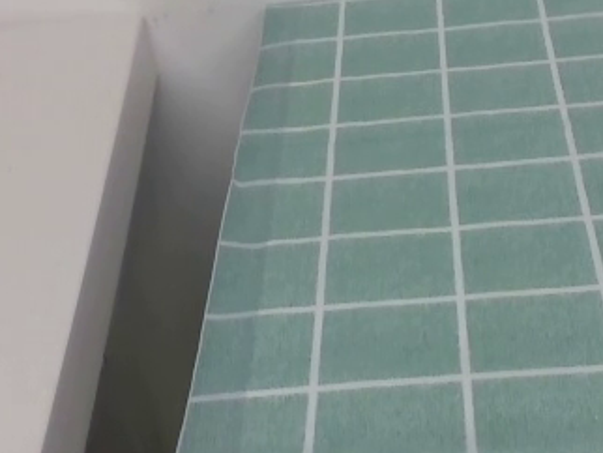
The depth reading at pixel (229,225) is 44.4 cm.
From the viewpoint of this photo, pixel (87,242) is 42.4 cm away.
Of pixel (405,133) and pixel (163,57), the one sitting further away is pixel (163,57).
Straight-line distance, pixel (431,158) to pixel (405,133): 2.3 cm.
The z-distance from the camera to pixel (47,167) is 47.3 cm.
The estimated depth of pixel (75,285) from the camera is 40.3 cm.
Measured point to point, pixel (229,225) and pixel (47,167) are 8.2 cm apart.
